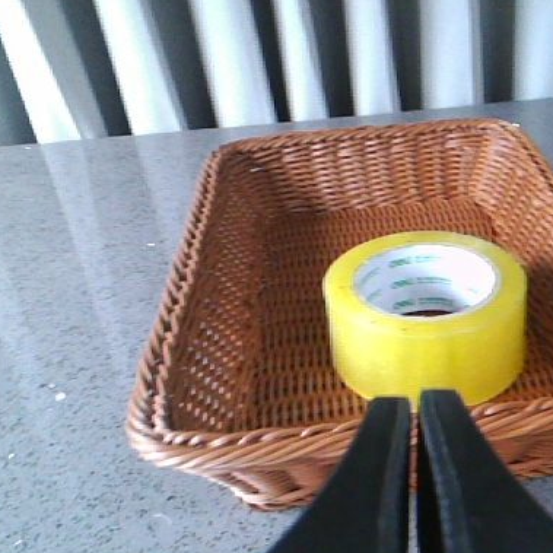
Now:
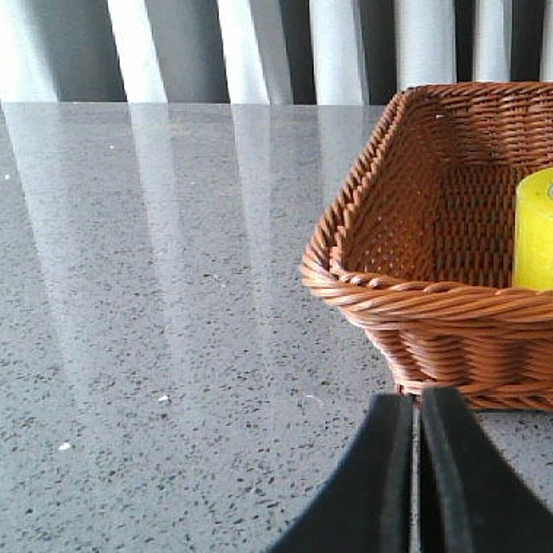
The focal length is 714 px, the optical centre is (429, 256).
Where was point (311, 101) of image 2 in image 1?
[126, 131]
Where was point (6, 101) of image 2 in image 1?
out of view
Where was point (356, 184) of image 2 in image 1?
[174, 302]
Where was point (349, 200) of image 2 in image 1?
[167, 328]
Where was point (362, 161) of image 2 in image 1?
[178, 265]
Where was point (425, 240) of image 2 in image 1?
[252, 320]
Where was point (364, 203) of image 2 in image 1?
[183, 323]
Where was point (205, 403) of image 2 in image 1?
[59, 541]
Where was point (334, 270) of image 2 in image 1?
[158, 429]
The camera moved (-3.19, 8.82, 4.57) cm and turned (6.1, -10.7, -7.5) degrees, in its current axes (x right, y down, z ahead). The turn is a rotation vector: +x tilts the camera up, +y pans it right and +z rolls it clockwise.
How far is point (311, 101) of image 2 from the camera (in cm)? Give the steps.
In image 1: (126, 131)
Lens distortion: small
Without the rotation = (126, 131) rotated by (-6.1, 10.7, 7.5) degrees = (289, 186)
Disparity in y = 186 − 101 = 85 px
Pixels from centre = 186 − 256 = -70 px
Depth = (focal length × move down − pixels from centre × move ahead) ÷ disparity = (714 × 8.82 − (-70) × 4.57) ÷ 85 = (6297.48 − (-319.9)) ÷ 85 = 6617.38 ÷ 85 = 77.9 cm
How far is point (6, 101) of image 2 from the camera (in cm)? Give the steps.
In image 1: out of view, so can't triangulate
Depth by eye ≈ 77.7 cm
